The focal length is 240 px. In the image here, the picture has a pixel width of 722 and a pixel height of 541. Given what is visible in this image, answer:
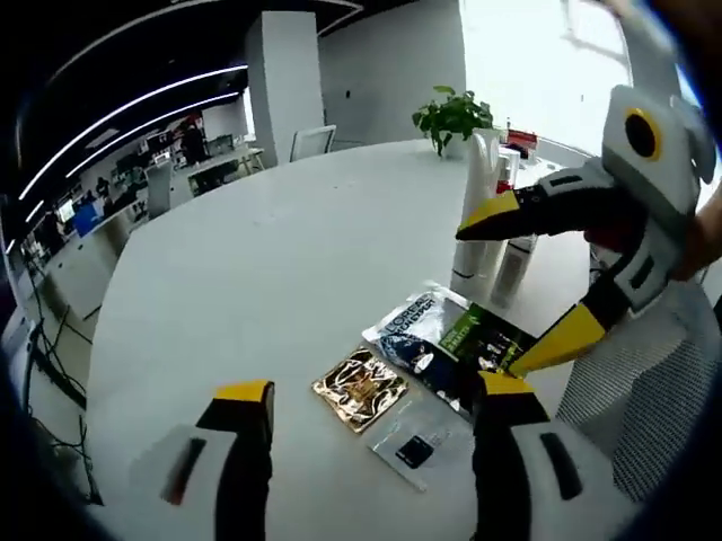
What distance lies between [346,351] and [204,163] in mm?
2885

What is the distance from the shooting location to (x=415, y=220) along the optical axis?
439 mm

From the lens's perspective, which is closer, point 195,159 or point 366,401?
point 366,401

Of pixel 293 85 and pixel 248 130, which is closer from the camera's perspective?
pixel 293 85

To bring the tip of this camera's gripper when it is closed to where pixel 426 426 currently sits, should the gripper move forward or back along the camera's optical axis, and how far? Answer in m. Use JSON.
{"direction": "forward", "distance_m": 0.033}

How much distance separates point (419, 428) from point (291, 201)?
569 mm

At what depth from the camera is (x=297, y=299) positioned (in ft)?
0.940

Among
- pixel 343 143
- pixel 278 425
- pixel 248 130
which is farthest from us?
pixel 248 130

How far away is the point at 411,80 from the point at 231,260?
288.3 centimetres

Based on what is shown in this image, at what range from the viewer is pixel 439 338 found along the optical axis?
0.223m

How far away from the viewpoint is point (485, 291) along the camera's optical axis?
274mm

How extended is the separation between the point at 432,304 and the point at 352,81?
11.676ft

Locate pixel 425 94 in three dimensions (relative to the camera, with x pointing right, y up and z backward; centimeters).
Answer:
(67.7, 198.1, -208.5)

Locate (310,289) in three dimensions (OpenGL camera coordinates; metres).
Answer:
(-0.071, -0.025, -0.301)

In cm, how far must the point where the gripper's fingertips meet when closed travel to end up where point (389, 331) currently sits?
11.7

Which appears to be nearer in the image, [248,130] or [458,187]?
[458,187]

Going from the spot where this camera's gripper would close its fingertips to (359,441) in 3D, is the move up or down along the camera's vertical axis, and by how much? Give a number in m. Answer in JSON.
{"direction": "down", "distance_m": 0.085}

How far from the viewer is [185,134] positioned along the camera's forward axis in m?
2.578

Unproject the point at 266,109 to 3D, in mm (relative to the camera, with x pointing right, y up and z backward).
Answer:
(-1134, 1832, -2101)

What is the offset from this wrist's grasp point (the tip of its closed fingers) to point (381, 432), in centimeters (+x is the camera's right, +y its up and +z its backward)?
(1.5, -7.9, -3.3)

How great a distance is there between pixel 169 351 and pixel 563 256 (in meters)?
0.634

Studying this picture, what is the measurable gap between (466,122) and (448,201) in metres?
0.535

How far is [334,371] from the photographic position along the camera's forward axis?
0.206 m

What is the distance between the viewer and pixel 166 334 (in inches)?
9.33

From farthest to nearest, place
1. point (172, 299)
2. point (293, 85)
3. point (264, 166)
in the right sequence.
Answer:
1. point (264, 166)
2. point (293, 85)
3. point (172, 299)

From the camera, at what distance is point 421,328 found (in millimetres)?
235

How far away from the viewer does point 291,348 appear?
22.8 cm
